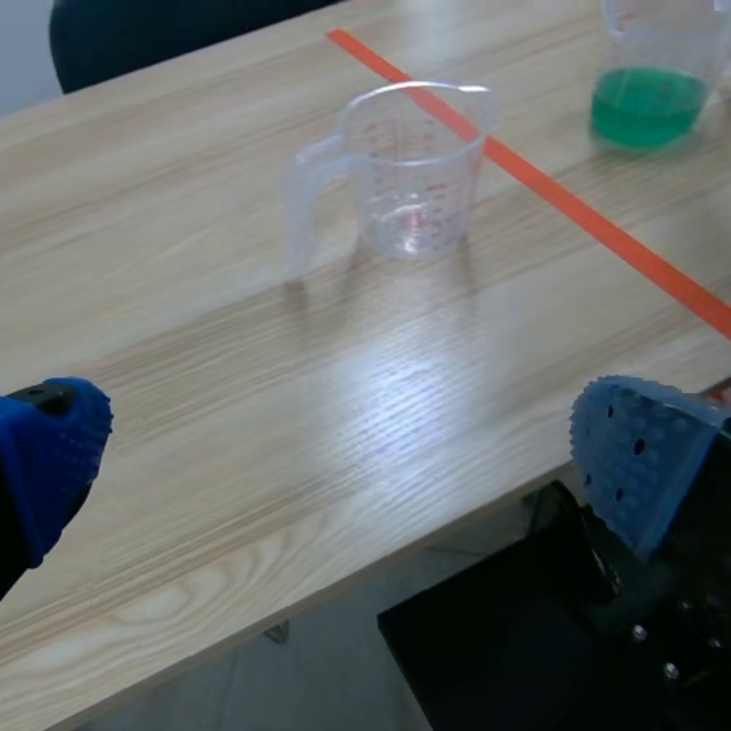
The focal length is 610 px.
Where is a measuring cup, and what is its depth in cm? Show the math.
Location: (409, 168)
Endpoints: (289, 178), (476, 178)
Span in the image = 476 − 289 = 187 px
Real span ≈ 11.4 cm
Depth = focal length × real span / span in the image = 610 × 11.4 / 187 = 37.2 cm
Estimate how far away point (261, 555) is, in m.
0.30
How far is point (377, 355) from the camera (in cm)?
36.6
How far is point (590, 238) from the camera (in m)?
0.40
